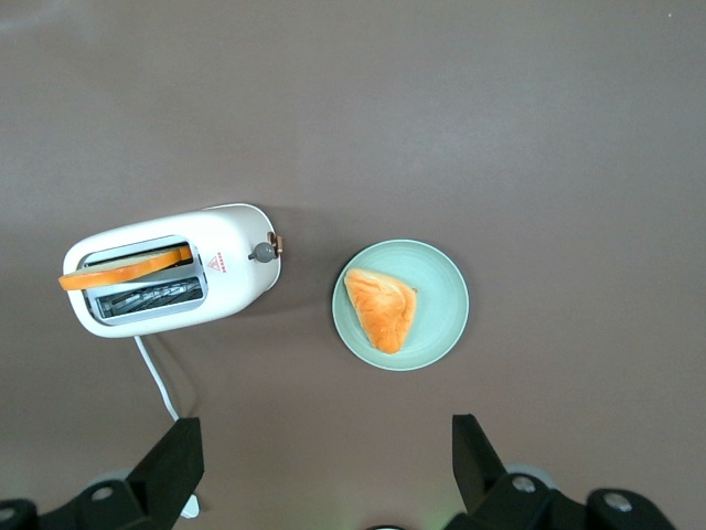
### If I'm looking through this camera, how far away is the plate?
63.2 centimetres

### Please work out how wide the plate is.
20.3 centimetres

